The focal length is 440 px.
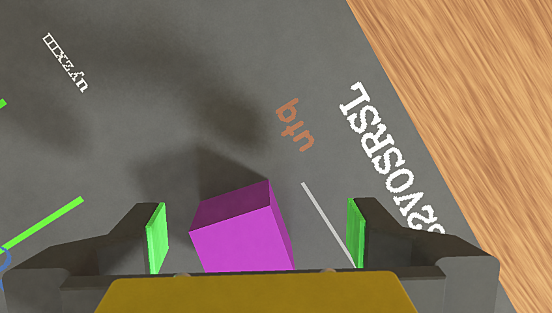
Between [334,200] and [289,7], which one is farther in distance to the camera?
[334,200]

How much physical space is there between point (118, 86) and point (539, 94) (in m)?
0.188

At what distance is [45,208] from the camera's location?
202mm

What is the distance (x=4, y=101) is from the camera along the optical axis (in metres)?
0.190

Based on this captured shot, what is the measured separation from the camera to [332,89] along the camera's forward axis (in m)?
0.193

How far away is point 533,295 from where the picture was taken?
0.734 ft

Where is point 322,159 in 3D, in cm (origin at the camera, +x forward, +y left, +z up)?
(20.1, -2.1, -0.1)

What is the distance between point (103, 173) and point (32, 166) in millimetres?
32

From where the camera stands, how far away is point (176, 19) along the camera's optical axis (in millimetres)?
183

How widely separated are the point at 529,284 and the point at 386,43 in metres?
0.144

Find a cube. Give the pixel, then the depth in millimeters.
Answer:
(242, 231), 172 millimeters

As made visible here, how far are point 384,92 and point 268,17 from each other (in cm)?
6.0

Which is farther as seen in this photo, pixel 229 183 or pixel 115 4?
pixel 229 183

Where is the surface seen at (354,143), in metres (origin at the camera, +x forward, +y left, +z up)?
(0.200, -0.036, 0.006)

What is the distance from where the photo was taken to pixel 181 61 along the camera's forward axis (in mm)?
188

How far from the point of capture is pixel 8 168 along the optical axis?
19.7 centimetres

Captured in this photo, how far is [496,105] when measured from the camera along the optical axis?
0.198m
